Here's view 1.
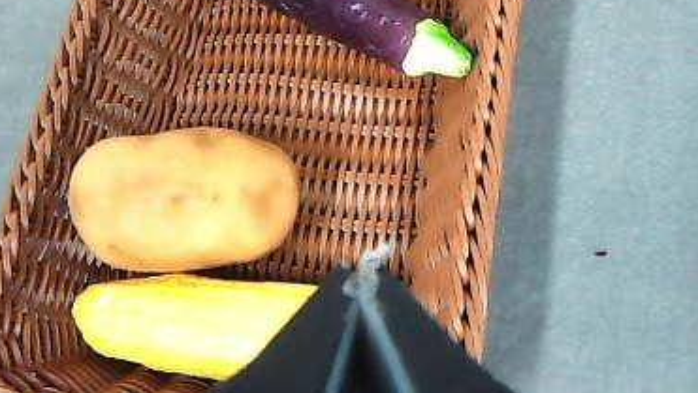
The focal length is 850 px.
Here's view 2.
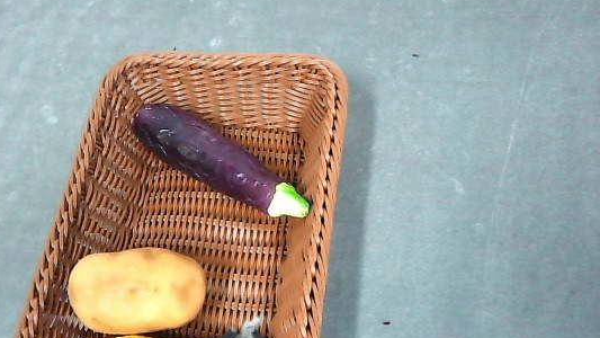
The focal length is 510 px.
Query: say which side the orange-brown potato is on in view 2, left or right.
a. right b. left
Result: b.
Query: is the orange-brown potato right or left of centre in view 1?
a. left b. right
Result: a.
